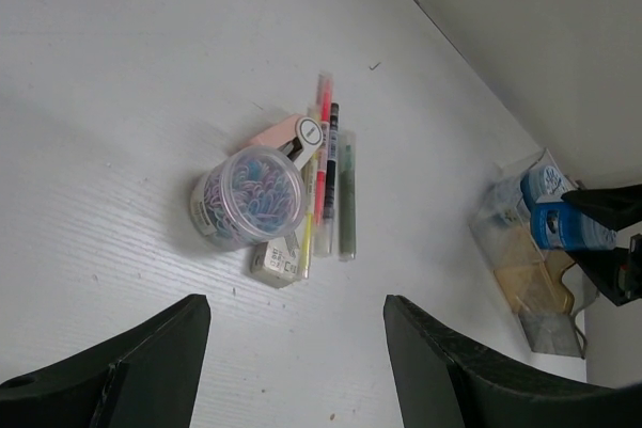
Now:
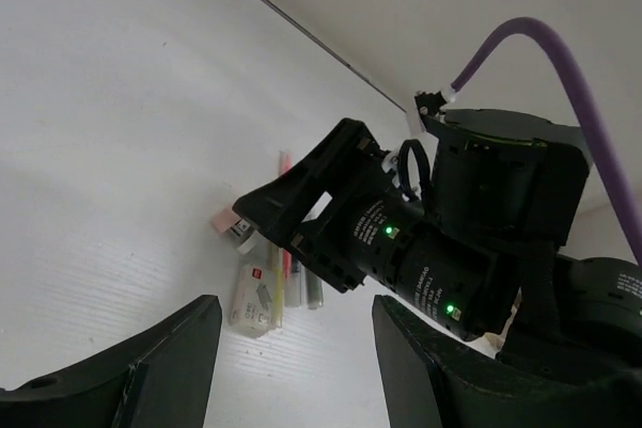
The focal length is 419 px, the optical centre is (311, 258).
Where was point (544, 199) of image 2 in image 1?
moved
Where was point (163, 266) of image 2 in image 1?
[182, 197]
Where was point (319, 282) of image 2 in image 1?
[353, 231]
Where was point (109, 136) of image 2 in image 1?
[123, 29]
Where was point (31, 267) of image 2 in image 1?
[24, 184]
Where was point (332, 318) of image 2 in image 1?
[361, 273]
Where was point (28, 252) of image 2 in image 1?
[20, 165]
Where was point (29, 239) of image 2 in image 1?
[21, 149]
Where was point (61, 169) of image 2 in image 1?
[62, 63]
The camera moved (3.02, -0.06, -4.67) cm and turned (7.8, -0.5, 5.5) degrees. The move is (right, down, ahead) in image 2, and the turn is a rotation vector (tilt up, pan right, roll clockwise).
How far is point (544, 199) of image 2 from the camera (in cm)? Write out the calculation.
In image 1: it moved, so can't triangulate
Estimated depth ≈ 18.8 cm
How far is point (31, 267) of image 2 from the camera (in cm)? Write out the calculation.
In image 1: (24, 184)
Lens distortion: small
Corrected for the turn = (24, 184) rotated by (-7.8, 0.5, -5.5) degrees = (29, 269)
Disparity in x = 29 − 31 = -2 px, too small to triangulate
Estimated depth ≈ 26.8 cm
